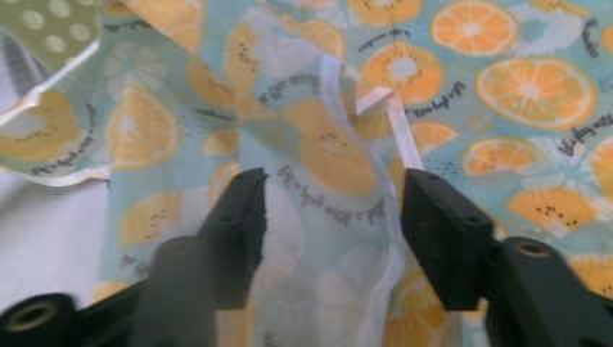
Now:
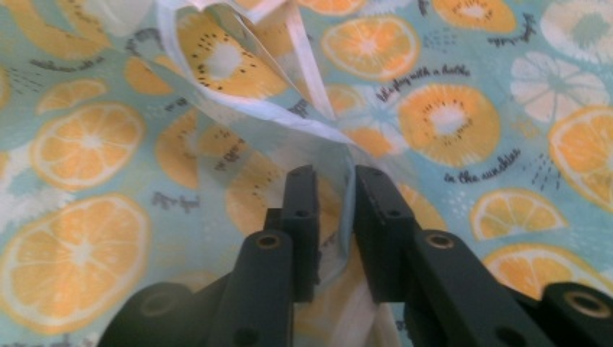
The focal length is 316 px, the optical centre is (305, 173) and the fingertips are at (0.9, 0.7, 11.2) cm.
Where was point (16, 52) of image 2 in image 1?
[186, 103]
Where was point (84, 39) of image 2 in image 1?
[237, 92]
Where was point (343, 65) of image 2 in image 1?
[508, 114]
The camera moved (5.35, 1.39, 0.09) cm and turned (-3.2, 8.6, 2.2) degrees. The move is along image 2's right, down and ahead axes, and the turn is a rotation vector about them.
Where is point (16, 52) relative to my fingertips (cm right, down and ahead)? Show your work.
Same point in image 1: (186, 103)
Lens distortion: small
Without the rotation = (186, 103) rotated by (3.2, -8.6, -2.2) degrees = (123, 84)
Shift in x = 123 − 16 = 107 px
Pixels from centre = 123 − 305 = -182 px
Depth = (focal length × move right − pixels from centre × move ahead) / shift = (316 × 5.35 − (-182) × 0.09) / 107 = (1690.6 − (-16.38)) / 107 = 1706.98 / 107 = 16.0 cm
Right of the camera ≈ -14.8 cm
Down from the camera ≈ -6.2 cm
From the fingertips = (right, down, depth) − fingertips = (-14.8, -6.2, 16.0) − (0.9, 0.7, 11.2) = (-15.7, -6.9, 4.8) cm
Between the fingers? no
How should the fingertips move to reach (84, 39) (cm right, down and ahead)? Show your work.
Same point in image 1: (237, 92)
Lens distortion: small
Without the rotation = (237, 92) rotated by (3.2, -8.6, -2.2) degrees = (180, 72)
Shift in x = 180 − 84 = 96 px
Pixels from centre = 180 − 305 = -125 px
Depth = (focal length × move right − pixels from centre × move ahead) / shift = (316 × 5.35 − (-125) × 0.09) / 96 = (1690.6 − (-11.25)) / 96 = 1701.85 / 96 = 17.7 cm
Right of the camera ≈ -12.6 cm
Down from the camera ≈ -7.6 cm
From the fingertips = (right, down, depth) − fingertips = (-12.6, -7.6, 17.7) − (0.9, 0.7, 11.2) = (-13.5, -8.3, 6.5) cm
Between the fingers? no
